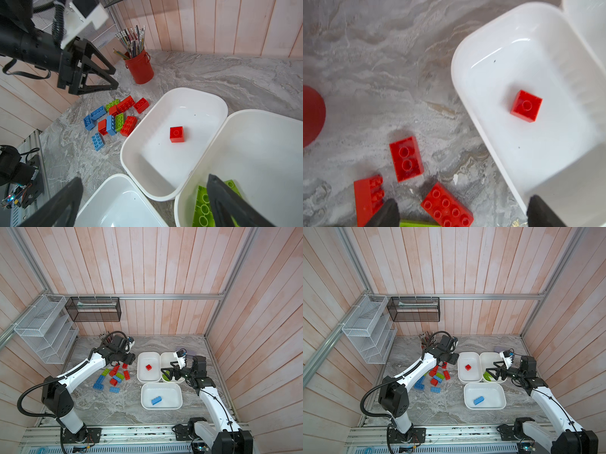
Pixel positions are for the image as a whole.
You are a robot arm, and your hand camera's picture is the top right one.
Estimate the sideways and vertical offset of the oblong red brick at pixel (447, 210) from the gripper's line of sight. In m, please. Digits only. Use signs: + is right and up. -0.017, -0.138
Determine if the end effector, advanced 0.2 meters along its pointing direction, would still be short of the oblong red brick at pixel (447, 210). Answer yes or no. No
